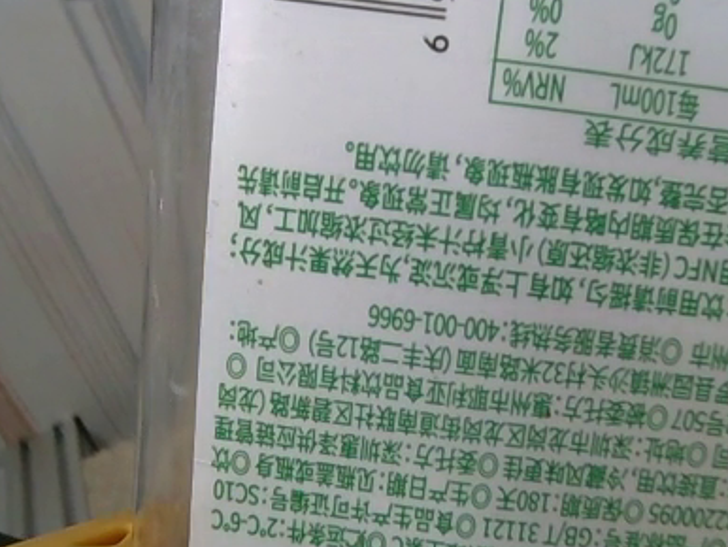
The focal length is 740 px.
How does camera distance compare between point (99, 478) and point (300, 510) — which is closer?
point (300, 510)

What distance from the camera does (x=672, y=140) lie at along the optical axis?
0.058m

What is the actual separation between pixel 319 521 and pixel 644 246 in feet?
0.121

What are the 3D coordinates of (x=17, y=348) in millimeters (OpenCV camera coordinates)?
(-303, 66, 694)

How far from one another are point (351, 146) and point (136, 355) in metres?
0.716

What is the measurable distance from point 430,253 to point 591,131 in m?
0.016

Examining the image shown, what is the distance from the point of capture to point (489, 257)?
61mm

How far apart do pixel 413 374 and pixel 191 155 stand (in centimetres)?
2.6

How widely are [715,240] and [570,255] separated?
12mm

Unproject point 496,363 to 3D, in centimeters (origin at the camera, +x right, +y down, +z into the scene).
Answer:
(1.1, 0.8, 6.2)

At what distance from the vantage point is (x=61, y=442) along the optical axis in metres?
0.713

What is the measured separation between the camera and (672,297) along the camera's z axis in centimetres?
6.0

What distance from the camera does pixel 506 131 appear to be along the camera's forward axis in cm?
5.9

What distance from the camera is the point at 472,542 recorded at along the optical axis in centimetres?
6.5

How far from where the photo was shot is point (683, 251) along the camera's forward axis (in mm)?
59

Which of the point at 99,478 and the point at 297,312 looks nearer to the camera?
the point at 297,312

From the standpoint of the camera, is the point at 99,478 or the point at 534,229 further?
the point at 99,478

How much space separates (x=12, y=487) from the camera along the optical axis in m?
0.676

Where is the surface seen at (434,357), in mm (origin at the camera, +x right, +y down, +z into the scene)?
(6, 7, 63)

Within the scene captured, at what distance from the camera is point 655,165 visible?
0.190ft

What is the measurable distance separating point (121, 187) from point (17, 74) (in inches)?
4.62
